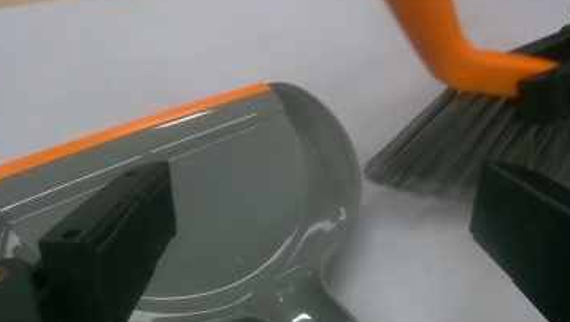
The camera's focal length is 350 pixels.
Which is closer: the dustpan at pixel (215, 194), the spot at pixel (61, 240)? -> The spot at pixel (61, 240)
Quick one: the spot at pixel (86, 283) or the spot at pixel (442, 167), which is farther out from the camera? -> The spot at pixel (442, 167)
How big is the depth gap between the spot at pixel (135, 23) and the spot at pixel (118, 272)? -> 236 millimeters
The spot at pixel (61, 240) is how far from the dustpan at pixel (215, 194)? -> 132 millimeters
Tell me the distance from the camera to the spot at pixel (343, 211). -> 195 millimeters
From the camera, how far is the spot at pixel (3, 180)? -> 177 millimeters
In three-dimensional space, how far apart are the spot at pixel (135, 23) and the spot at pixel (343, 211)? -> 250 millimeters
